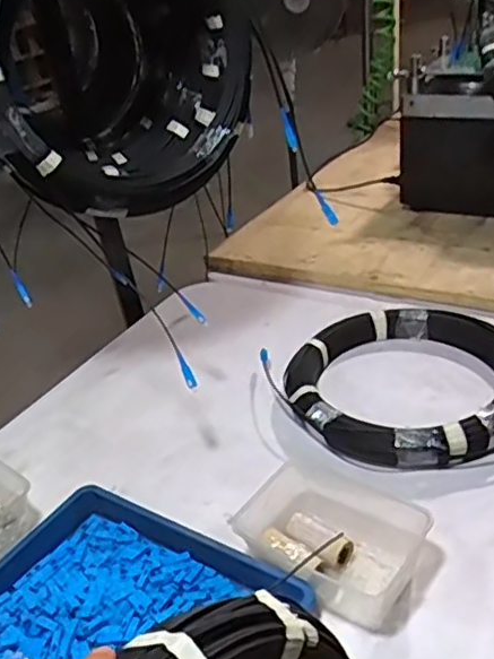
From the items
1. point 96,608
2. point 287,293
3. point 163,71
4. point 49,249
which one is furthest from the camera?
point 49,249

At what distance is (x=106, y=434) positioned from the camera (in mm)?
930

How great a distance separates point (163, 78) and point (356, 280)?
1.519ft

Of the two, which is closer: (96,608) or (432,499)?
(96,608)

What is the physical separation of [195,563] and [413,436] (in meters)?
0.282

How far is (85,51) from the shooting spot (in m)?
1.309

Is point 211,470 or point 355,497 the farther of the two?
point 211,470

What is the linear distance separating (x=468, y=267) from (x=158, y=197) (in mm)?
601

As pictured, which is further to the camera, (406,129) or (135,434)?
(406,129)

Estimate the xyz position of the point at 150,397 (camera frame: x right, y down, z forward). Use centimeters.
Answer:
(-13.7, 9.7, 97.8)

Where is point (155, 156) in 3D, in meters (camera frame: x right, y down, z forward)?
(-0.126, -0.238, 0.951)

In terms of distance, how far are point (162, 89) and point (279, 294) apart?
398mm

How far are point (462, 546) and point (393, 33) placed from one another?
1498mm

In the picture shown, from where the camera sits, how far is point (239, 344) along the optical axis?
1089mm

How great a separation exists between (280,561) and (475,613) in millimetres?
187

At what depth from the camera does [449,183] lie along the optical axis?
1.288 meters

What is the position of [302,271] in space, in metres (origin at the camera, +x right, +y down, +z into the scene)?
(0.099, -0.103, 1.231)

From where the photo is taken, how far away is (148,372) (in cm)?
101.6

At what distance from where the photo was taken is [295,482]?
0.769 metres

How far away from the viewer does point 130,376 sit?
101.8cm

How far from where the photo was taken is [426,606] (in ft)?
2.131

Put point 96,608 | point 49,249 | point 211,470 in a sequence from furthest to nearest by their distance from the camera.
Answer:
1. point 49,249
2. point 211,470
3. point 96,608

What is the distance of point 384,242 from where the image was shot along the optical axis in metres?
1.269
